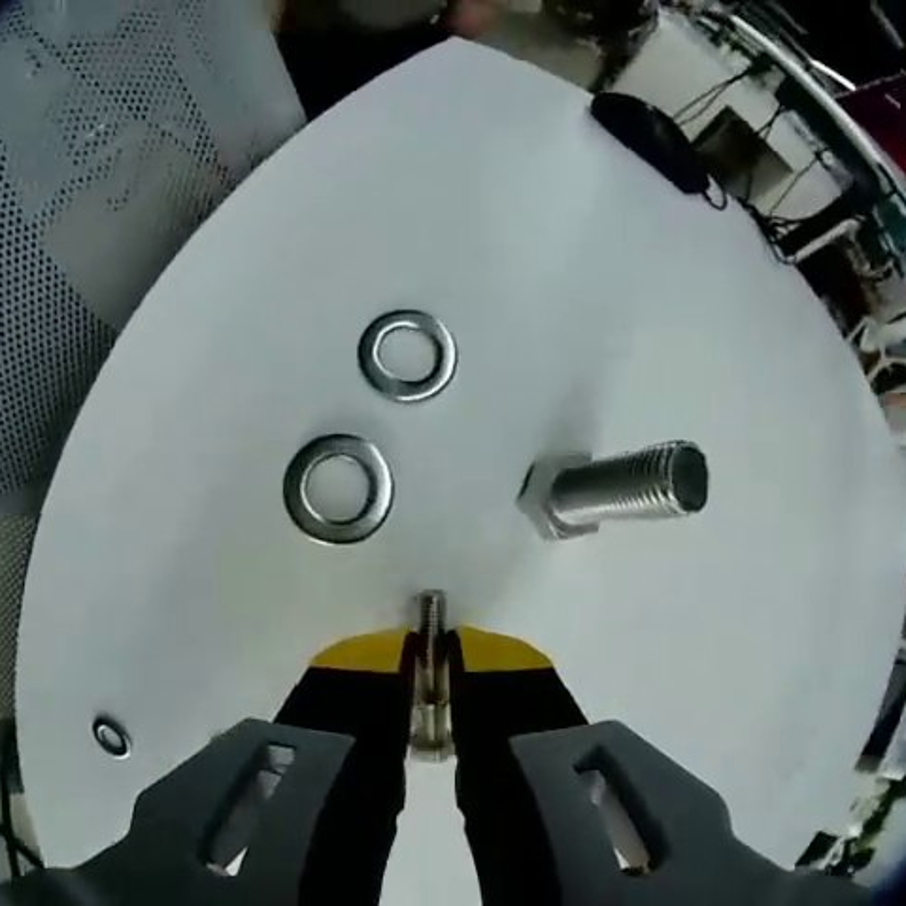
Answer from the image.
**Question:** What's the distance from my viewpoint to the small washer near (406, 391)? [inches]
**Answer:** Approx. 5.5 inches

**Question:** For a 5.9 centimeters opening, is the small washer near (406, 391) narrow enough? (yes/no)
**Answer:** Yes

